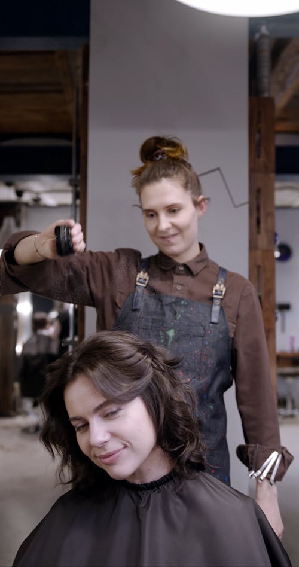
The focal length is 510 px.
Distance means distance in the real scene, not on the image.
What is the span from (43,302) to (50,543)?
0.53 meters

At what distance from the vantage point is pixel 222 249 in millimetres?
1734

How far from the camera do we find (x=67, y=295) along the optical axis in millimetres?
1261

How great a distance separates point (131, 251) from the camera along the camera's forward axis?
1.46m

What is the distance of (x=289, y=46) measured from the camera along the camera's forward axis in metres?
2.09

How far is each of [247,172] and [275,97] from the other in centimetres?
81

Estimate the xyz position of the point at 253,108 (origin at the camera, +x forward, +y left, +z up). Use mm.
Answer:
(2012, -410, 686)

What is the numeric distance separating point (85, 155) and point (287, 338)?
3.86 ft

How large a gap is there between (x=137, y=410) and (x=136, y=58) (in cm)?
124

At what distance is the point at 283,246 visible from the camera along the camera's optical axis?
208cm

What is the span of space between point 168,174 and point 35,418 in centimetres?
68

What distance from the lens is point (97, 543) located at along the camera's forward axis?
43.6 inches

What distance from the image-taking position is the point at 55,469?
1214 mm

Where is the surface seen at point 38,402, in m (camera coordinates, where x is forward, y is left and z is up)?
(1.15, 0.25, -0.27)

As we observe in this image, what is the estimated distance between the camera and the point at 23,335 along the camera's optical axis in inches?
48.6

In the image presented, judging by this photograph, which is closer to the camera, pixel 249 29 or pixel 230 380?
pixel 230 380

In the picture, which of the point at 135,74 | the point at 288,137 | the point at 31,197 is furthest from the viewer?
the point at 288,137

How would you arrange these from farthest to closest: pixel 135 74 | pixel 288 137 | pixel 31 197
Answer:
1. pixel 288 137
2. pixel 135 74
3. pixel 31 197

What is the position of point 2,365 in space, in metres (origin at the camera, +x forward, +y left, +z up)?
(1.23, 0.35, -0.20)

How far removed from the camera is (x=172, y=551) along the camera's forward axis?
106 cm

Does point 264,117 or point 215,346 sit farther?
point 264,117

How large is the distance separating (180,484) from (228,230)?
0.87 m

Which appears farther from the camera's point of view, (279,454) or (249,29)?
(249,29)
